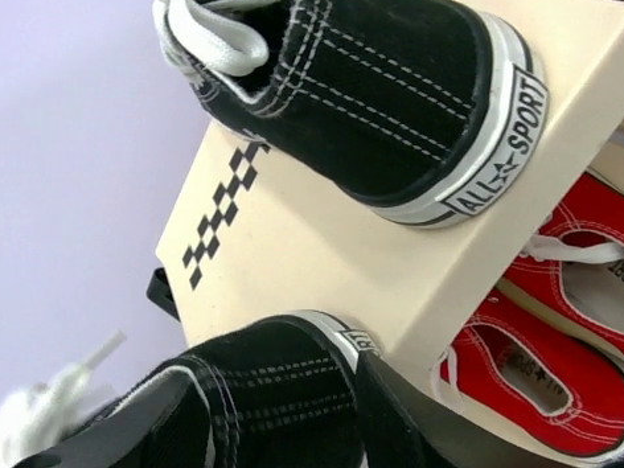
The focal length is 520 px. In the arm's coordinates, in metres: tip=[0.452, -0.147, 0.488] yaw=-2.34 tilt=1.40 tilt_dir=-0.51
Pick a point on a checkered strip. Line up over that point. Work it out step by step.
Checkered strip: at (239, 163)
Where the gripper would land: (284, 365)
Error right in the image ≈ -0.109 m
Error up in the image ≈ 0.154 m
Image right, in the arm's axes = (cos(yaw), sin(yaw)) = (cos(-2.34), sin(-2.34)) = (-0.696, -0.718)
Image up, in the arm's axes = (-sin(yaw), cos(yaw)) = (0.718, -0.696)
Move = error right × image right + error up × image up = -0.109 × (-0.696, -0.718) + 0.154 × (0.718, -0.696) = (0.186, -0.029) m
New position = tip + move = (0.452, -0.147) + (0.186, -0.029) = (0.638, -0.176) m
Length of the move = √(0.186² + (-0.029)²) = 0.188 m
Lined up to begin with (within 0.02 m)? 0.188 ≥ 0.02, so no
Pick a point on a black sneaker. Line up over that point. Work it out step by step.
Black sneaker: at (402, 93)
Where the gripper would land: (284, 365)
Error right in the image ≈ 0.060 m
Error up in the image ≈ 0.049 m
Image right, in the arm's axes = (cos(yaw), sin(yaw)) = (cos(-2.34), sin(-2.34)) = (-0.696, -0.718)
Image up, in the arm's axes = (-sin(yaw), cos(yaw)) = (0.718, -0.696)
Move = error right × image right + error up × image up = 0.060 × (-0.696, -0.718) + 0.049 × (0.718, -0.696) = (-0.007, -0.077) m
New position = tip + move = (0.452, -0.147) + (-0.007, -0.077) = (0.445, -0.224) m
Length of the move = √((-0.007)² + (-0.077)²) = 0.077 m
Lined up to begin with (within 0.02 m)? 0.077 ≥ 0.02, so no
